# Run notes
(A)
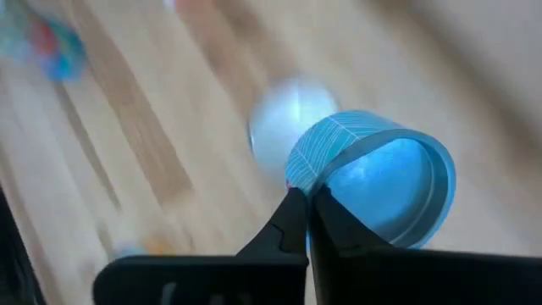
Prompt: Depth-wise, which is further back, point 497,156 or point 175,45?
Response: point 175,45

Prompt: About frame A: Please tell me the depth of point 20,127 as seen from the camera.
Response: 37.9 cm

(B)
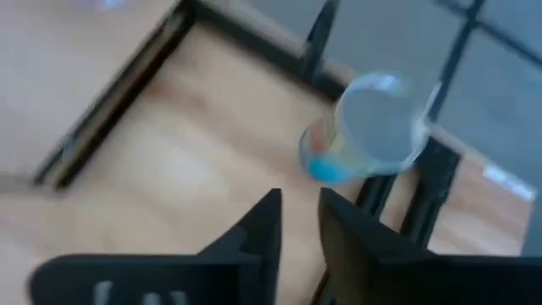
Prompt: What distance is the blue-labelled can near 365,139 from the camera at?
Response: 18.9 cm

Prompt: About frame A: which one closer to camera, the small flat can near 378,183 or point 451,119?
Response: the small flat can near 378,183

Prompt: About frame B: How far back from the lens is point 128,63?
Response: 22.4 cm

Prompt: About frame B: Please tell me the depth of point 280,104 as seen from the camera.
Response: 28.8 cm

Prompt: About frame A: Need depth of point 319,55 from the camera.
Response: 31.0 cm

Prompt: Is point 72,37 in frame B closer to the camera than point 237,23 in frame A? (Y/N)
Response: Y

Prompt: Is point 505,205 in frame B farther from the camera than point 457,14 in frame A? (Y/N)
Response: Y

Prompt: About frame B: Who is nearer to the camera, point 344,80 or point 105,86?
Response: point 105,86

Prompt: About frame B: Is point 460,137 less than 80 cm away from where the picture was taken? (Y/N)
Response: Y

